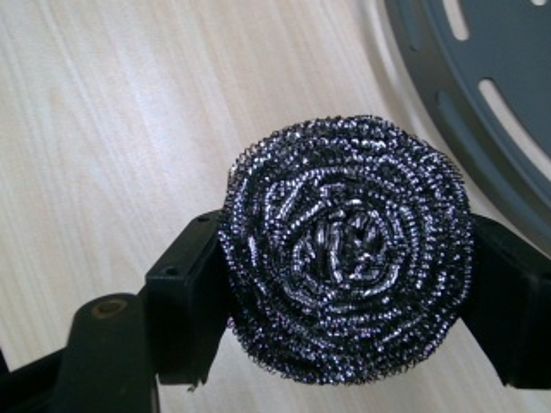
the round steel-wool scourer grip opening:
5 cm
